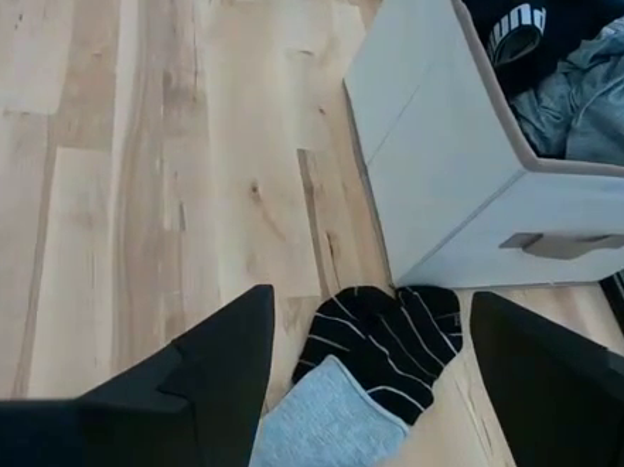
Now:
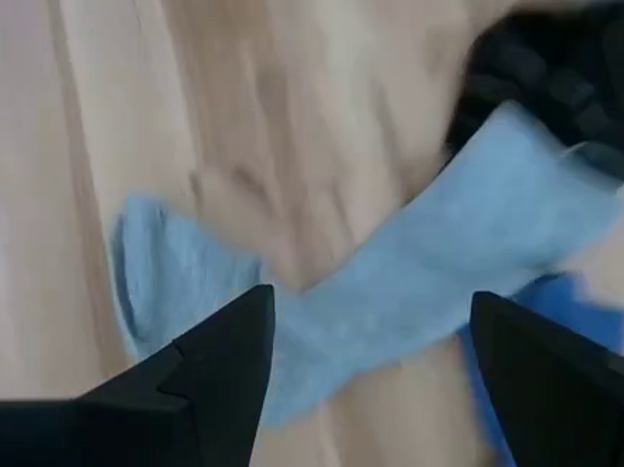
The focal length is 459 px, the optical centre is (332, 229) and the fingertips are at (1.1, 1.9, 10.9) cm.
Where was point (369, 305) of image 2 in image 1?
out of view
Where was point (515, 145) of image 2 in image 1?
[332, 385]
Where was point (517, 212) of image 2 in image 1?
[332, 434]
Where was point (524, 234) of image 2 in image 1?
[337, 450]
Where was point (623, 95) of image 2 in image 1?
[409, 356]
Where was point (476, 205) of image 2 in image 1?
[304, 426]
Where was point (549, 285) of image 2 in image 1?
out of view
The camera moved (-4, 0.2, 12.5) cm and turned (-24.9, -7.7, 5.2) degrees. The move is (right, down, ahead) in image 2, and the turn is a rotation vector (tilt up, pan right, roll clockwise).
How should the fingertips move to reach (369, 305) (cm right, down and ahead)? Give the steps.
Match in image 1: out of view, so can't triangulate
Estimated depth ≈ 22.6 cm
Right of the camera = (x - centre x) × depth / focal length = (369 - 332) × 22.6 / 459 = 1.8 cm
Down from the camera = (y - centre y) × depth / focal length = (305 - 229) × 22.6 / 459 = 3.7 cm
From the fingertips = (right, down, depth) - fingertips = (1.8, 3.7, 22.6) - (1.1, 1.9, 10.9) = (0.7, 1.8, 11.7) cm
Between the fingers? no
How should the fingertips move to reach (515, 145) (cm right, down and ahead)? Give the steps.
Match in image 1: (332, 385)
Lens distortion: small
Without the rotation = (332, 385) rotated by (24.9, 7.7, -5.2) degrees = (398, 177)
Shift in x = 398 - 515 = -117 px
Pixels from centre = 398 - 332 = 66 px
Depth = (focal length × move right - pixels from centre × move ahead) / shift = (459 × (-4) - 66 × 12.5) / (-117) = (-1836 - 825) / (-117) = -2661 / (-117) = 22.7 cm
Right of the camera = (x - centre x) × depth / focal length = (515 - 332) × 22.7 / 459 = 9.1 cm
Down from the camera = (y - centre y) × depth / focal length = (145 - 229) × 22.7 / 459 = -4.2 cm
From the fingertips = (right, down, depth) - fingertips = (9.1, -4.2, 22.7) - (1.1, 1.9, 10.9) = (8.0, -6.1, 11.8) cm
Between the fingers? no
